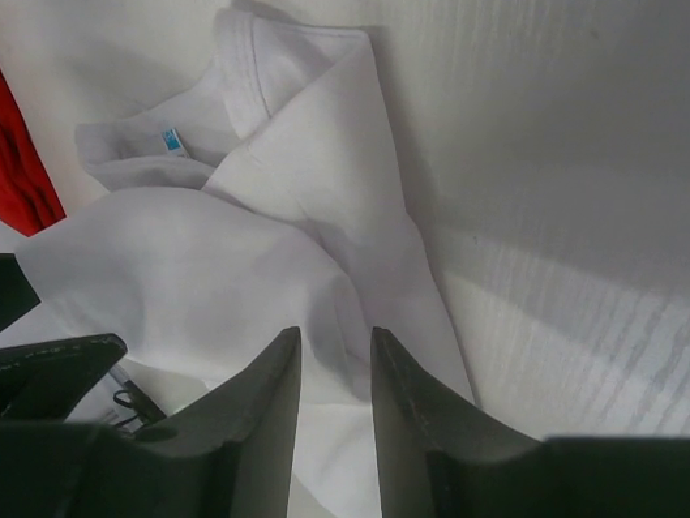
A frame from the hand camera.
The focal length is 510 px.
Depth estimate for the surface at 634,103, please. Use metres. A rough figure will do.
0.11 m.

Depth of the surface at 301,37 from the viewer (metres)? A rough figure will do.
0.16 m.

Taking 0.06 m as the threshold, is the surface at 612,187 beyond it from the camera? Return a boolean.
True

